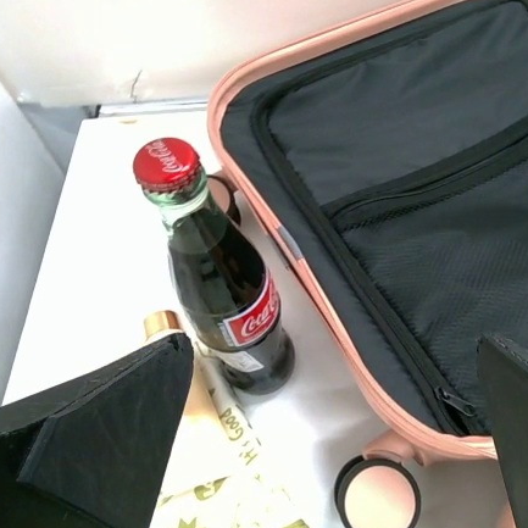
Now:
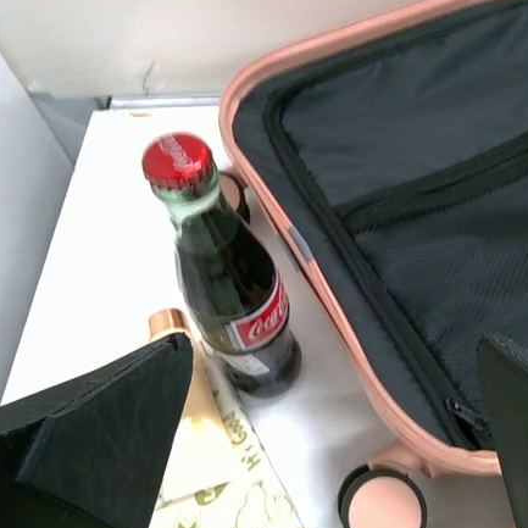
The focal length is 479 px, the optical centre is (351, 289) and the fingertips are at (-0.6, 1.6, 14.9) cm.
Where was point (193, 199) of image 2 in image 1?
[183, 201]
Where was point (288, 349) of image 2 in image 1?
[281, 346]
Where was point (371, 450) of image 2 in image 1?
[365, 441]
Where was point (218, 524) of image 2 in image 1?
[218, 518]
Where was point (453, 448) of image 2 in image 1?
[443, 434]
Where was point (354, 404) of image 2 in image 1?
[347, 397]
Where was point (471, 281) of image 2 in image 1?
[456, 273]
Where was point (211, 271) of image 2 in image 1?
[202, 270]
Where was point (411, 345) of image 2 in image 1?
[400, 337]
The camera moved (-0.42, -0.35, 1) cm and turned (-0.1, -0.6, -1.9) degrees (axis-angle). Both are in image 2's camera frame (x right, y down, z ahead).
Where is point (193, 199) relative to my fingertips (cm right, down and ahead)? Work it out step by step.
Same point in image 1: (183, 201)
Lens distortion: small
With the camera's turn undone = (183, 201) rotated by (0.1, 0.6, 1.9) degrees = (192, 195)
Disparity in y = 195 - 199 = -4 px, too small to triangulate
Depth by eye: about 19.6 cm
Right of the camera = (x - centre x) * depth / focal length = (193 - 351) * 19.6 / 479 = -6.5 cm
Down from the camera = (y - centre y) * depth / focal length = (199 - 289) * 19.6 / 479 = -3.7 cm
Offset = (right, down, depth) - fingertips = (-6.5, -3.7, 19.6) - (-0.6, 1.6, 14.9) = (-5.9, -5.3, 4.7) cm
Would closing now pinch that exact spot? no
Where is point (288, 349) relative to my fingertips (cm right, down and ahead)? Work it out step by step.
Same point in image 1: (281, 346)
Lens distortion: small
With the camera's turn undone = (281, 346) rotated by (0.1, 0.6, 1.9) degrees = (284, 343)
Disparity in y = 343 - 349 = -6 px, too small to triangulate
Depth by eye: about 35.0 cm
Right of the camera = (x - centre x) * depth / focal length = (288 - 351) * 35.0 / 479 = -4.6 cm
Down from the camera = (y - centre y) * depth / focal length = (349 - 289) * 35.0 / 479 = 4.4 cm
Offset = (right, down, depth) - fingertips = (-4.6, 4.4, 35.0) - (-0.6, 1.6, 14.9) = (-4.0, 2.8, 20.1) cm
Would closing now pinch that exact spot? no
